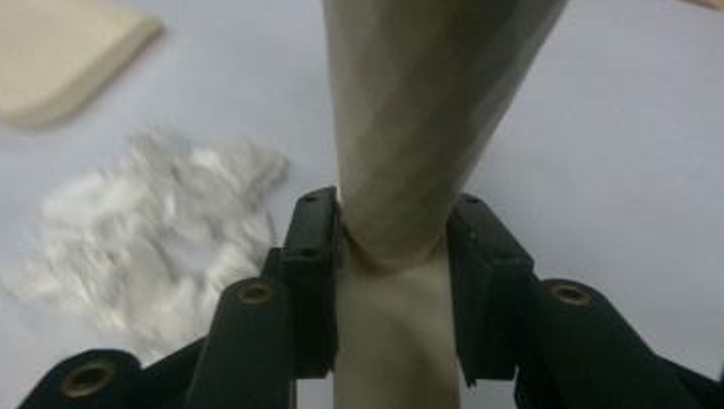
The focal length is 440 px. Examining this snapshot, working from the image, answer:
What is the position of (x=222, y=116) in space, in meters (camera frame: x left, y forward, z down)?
(0.075, 0.229, -0.047)

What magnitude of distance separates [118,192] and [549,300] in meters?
0.18

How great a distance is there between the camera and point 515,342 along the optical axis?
7.9 centimetres

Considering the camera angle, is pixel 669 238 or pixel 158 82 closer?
pixel 669 238

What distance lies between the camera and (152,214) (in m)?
0.19

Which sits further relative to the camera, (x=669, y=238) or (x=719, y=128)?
(x=719, y=128)

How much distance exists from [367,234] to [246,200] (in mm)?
136

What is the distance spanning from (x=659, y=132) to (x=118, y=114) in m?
0.28

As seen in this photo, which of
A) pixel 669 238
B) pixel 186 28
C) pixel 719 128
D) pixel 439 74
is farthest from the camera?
pixel 186 28

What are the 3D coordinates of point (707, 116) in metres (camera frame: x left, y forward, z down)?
(-0.176, 0.228, -0.045)

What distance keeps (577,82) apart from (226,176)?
0.19 m

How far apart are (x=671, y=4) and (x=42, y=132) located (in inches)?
14.43

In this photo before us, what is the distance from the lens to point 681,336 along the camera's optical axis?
7.12 inches

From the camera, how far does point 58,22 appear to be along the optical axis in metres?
0.26

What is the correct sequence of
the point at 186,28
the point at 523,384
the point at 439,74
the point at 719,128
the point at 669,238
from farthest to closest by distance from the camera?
the point at 186,28, the point at 719,128, the point at 669,238, the point at 523,384, the point at 439,74

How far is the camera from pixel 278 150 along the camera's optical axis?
220 mm

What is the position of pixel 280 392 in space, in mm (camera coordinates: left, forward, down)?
(10, 52, 23)

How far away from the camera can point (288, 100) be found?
23.4 centimetres

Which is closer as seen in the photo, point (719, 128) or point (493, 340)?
point (493, 340)

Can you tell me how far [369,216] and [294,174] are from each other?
141 mm

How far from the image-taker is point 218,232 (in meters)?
0.20

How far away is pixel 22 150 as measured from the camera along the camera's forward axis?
0.22 meters

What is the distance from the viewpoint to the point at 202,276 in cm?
19.1
